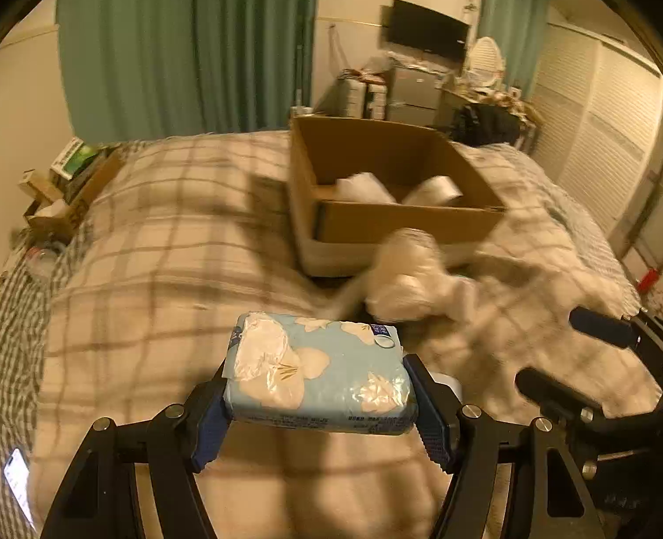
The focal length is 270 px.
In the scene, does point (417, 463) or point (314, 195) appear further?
point (314, 195)

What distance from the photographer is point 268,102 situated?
192.0cm

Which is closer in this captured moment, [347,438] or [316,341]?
[316,341]

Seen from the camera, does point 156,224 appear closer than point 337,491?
No

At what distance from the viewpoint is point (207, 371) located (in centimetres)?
14.0

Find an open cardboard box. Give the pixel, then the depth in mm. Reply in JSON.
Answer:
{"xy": [402, 220], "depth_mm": 222}

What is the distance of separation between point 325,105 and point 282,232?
2.186 meters

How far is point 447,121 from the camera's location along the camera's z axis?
6.106 ft

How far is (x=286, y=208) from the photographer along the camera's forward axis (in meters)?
0.332

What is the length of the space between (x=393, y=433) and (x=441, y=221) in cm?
19.4

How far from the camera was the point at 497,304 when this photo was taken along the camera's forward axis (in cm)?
25.5

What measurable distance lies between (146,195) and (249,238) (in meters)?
0.141

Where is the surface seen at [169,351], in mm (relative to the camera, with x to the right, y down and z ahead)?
(-109, 54, 153)

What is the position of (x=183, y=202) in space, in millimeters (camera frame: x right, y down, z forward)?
(-161, -76, 259)

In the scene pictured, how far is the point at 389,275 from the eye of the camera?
19.9cm

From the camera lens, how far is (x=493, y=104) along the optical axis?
3.812 feet

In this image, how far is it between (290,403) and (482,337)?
217 mm

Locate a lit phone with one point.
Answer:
(17, 480)

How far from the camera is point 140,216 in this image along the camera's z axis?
243 millimetres
